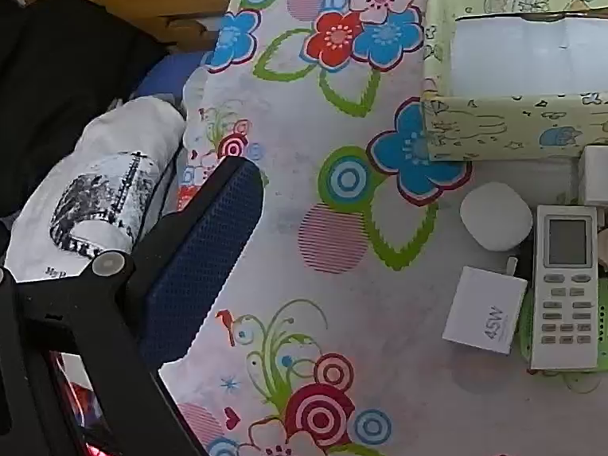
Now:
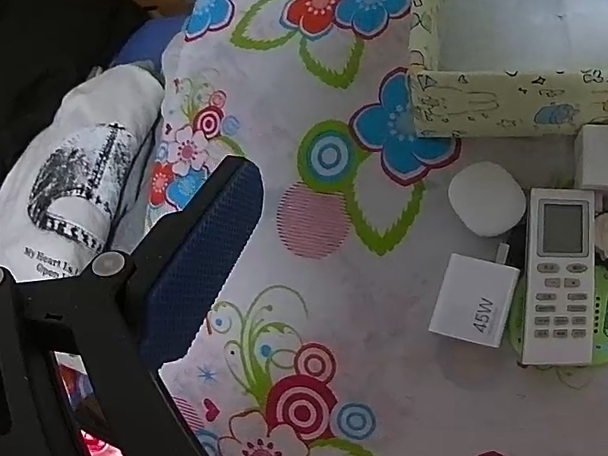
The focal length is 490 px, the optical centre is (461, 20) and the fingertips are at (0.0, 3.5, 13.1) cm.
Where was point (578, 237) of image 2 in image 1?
[583, 250]
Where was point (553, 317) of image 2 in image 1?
[559, 325]
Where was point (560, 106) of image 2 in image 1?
[563, 128]
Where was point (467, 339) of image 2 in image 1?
[479, 346]
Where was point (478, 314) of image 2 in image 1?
[489, 322]
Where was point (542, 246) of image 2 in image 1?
[548, 258]
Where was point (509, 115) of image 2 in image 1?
[516, 138]
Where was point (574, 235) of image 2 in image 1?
[578, 248]
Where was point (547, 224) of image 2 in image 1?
[553, 237]
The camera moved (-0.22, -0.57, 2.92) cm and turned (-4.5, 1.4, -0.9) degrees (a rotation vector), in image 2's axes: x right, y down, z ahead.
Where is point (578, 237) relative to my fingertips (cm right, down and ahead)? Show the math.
Same point in image 1: (583, 250)
Lens distortion: too large to triangulate
Depth by eye ≈ 29.0 cm
Right of the camera ≈ 7.6 cm
Down from the camera ≈ 14.1 cm
From the fingertips = (right, down, depth) − fingertips = (7.6, 14.1, 29.0) − (0.0, 3.5, 13.1) = (7.6, 10.6, 15.9) cm
Between the fingers? no
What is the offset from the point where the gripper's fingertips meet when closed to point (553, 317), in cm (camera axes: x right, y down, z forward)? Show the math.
Same point in image 1: (559, 325)
Lens distortion: too large to triangulate
Depth by eye ≈ 25.9 cm
Right of the camera ≈ 5.7 cm
Down from the camera ≈ 18.4 cm
From the fingertips = (right, down, depth) − fingertips = (5.7, 18.4, 25.9) − (0.0, 3.5, 13.1) = (5.7, 14.9, 12.8) cm
Between the fingers? no
